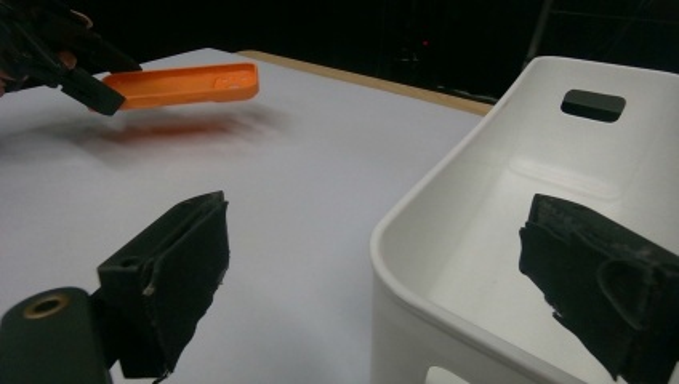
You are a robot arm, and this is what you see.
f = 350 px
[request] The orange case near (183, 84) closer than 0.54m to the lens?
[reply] Yes.
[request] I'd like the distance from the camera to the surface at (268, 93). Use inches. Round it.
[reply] 18in.
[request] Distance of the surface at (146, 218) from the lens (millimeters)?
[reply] 253mm.
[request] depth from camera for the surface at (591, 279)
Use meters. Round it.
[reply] 0.07m.
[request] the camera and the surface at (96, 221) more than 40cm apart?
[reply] No.
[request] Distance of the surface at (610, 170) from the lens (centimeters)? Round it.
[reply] 27cm.
